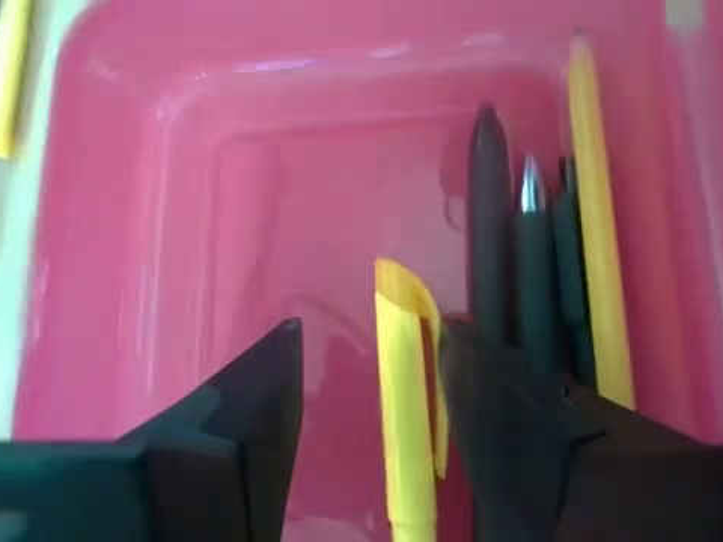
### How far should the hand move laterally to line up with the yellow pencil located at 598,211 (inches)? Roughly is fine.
2 in to the right

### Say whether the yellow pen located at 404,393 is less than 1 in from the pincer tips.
yes

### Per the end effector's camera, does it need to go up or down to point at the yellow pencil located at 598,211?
up

